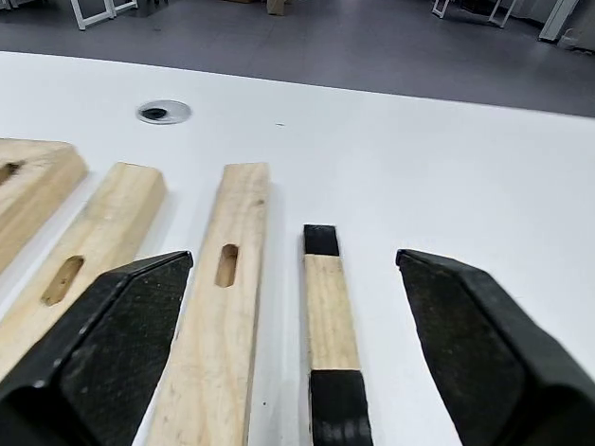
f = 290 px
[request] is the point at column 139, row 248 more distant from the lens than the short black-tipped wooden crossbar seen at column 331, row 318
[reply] yes
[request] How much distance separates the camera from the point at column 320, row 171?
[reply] 26.8 cm
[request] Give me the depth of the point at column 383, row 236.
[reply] 21.6 cm
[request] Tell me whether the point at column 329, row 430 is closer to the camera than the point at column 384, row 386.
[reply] yes
